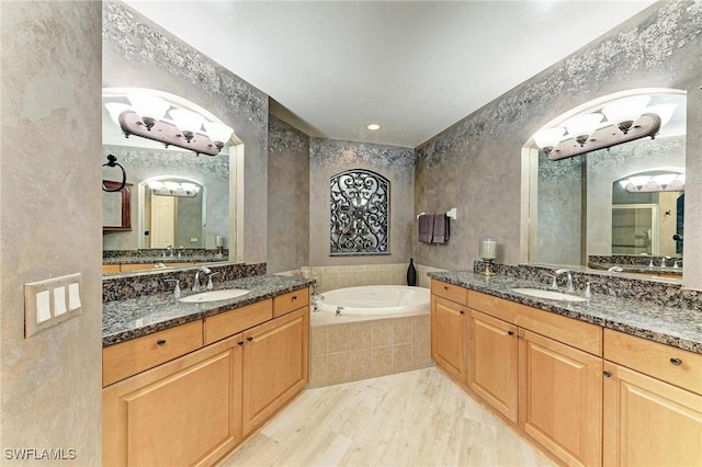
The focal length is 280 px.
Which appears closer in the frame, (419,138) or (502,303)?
(502,303)

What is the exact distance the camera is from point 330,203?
145 inches

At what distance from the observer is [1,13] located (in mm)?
551

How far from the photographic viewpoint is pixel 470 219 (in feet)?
9.73

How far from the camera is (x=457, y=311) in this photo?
2254 mm

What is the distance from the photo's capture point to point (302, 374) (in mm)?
2127

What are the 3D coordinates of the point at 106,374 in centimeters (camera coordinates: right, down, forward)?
(-89, 51, 102)

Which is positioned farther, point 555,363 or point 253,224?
point 253,224

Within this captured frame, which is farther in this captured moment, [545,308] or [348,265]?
[348,265]

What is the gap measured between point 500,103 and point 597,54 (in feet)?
2.58

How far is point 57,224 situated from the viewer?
27.1 inches

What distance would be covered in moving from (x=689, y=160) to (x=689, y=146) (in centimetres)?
7

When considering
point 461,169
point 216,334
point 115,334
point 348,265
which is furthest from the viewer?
point 348,265

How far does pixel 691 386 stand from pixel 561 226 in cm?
140

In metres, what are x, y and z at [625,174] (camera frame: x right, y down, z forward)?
(1.78, -0.38, 1.82)

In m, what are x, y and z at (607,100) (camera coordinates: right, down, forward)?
(1.63, -0.85, 1.79)

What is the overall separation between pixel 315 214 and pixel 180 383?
2528mm

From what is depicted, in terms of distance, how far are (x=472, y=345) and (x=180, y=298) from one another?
2.01 metres

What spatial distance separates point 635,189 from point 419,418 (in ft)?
6.69

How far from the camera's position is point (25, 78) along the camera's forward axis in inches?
23.5

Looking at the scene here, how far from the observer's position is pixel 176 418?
1.26 metres

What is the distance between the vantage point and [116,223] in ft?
5.42

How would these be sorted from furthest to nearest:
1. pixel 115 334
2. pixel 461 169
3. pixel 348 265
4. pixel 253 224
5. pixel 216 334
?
1. pixel 348 265
2. pixel 461 169
3. pixel 253 224
4. pixel 216 334
5. pixel 115 334
